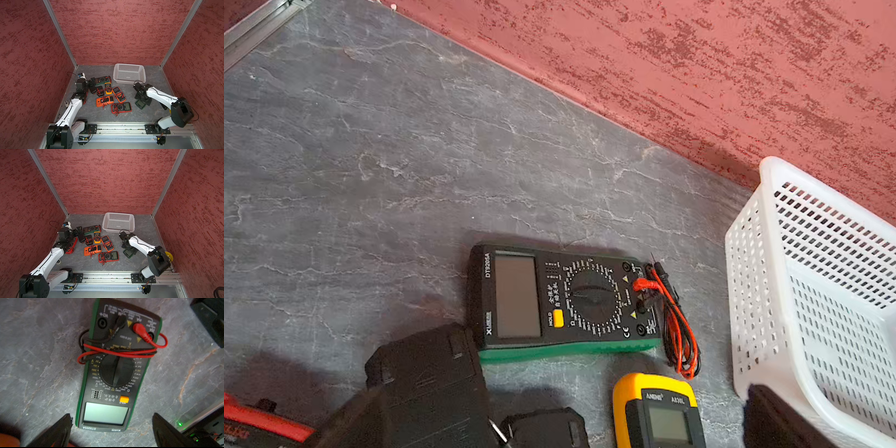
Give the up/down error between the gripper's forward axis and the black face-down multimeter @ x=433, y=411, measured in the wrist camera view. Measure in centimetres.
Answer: 11 cm down
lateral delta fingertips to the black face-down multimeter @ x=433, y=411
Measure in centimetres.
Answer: 7 cm to the left
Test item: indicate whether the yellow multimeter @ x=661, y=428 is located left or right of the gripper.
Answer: Right
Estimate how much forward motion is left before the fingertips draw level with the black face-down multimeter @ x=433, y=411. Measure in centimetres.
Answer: 7 cm
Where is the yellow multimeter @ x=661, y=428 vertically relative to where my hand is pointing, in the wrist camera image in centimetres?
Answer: 18 cm down
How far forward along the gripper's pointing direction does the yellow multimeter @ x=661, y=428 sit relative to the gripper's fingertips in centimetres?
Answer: 11 cm
